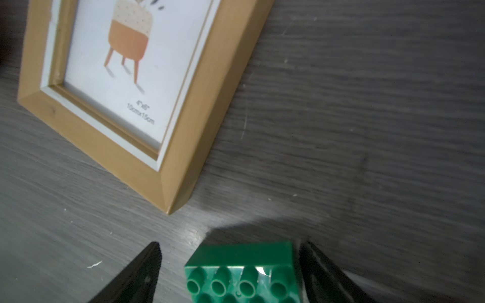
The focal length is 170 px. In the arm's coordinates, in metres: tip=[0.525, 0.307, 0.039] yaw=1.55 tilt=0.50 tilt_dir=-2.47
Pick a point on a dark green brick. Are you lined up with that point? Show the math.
Dark green brick: at (241, 273)
Going straight down, the gripper lands at: (243, 234)
Gap right in the picture ~ 0.005 m
Gap up in the picture ~ -0.009 m
Picture right, in the arm's axes = (cos(yaw), sin(yaw)) = (cos(1.55), sin(1.55)) = (0.021, 1.000)
Picture up, in the arm's axes = (-sin(yaw), cos(yaw)) = (-1.000, 0.021)
Move = gap right * picture right + gap up * picture up = 0.005 * (0.021, 1.000) + (-0.009) * (-1.000, 0.021) = (0.009, 0.005) m
Goal = tip + move = (0.525, 0.307) + (0.009, 0.005) = (0.534, 0.312) m
Length of the move = sqrt(0.009**2 + 0.005**2) = 0.010 m
Lined up (within 0.02 m)? 0.010 < 0.02, so yes
